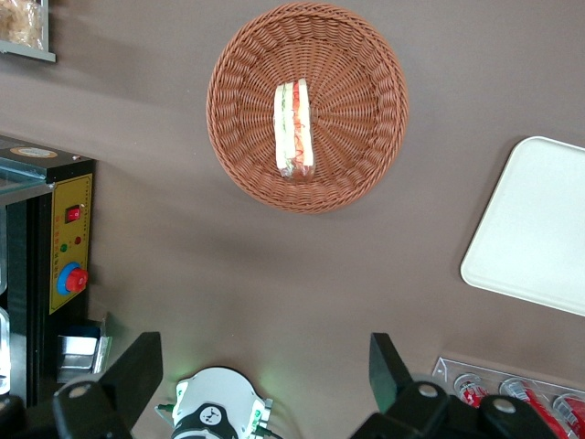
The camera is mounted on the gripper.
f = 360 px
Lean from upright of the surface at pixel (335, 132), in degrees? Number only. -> 89
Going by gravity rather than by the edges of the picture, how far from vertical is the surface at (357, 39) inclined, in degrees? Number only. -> 28
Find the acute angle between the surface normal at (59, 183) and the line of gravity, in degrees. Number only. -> 87
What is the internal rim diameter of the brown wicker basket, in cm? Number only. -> 27.6
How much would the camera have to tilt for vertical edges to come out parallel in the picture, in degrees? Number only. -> 73
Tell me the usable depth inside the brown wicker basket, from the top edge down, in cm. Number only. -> 4.3
